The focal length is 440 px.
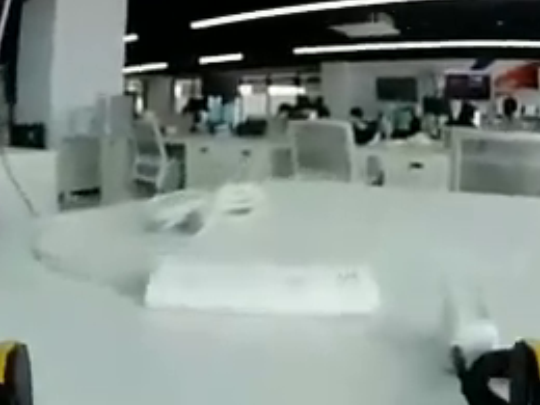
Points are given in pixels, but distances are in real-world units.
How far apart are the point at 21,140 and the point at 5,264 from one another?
4.583 metres

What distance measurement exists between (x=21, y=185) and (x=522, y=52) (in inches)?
205.60

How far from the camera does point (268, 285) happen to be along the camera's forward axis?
39.2cm

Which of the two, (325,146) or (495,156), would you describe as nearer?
(495,156)

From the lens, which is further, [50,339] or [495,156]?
[495,156]

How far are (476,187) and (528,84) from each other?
387.8 centimetres

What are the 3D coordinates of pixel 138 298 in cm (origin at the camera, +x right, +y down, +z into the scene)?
(-12.9, 9.5, 41.1)

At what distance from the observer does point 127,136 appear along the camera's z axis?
149.86 inches

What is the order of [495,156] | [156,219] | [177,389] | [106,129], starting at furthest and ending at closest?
[106,129] > [495,156] > [156,219] > [177,389]

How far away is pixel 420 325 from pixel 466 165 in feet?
4.566

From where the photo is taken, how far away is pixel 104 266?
0.493 m

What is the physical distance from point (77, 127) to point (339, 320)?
450.8cm

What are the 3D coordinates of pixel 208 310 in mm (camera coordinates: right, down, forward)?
(-55, 98, 386)

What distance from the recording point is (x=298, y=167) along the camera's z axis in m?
2.741

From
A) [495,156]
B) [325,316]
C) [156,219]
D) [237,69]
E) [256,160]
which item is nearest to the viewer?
[325,316]

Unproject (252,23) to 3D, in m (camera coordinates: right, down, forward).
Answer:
(-0.214, -2.116, 4.905)

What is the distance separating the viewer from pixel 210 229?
0.685 m

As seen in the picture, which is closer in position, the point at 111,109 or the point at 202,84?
the point at 111,109

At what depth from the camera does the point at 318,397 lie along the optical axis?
0.262m

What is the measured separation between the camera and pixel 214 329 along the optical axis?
1.171 ft

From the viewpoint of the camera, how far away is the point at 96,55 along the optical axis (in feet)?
14.313

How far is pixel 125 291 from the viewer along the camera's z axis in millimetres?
423

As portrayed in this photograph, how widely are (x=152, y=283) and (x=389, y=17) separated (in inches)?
197.43
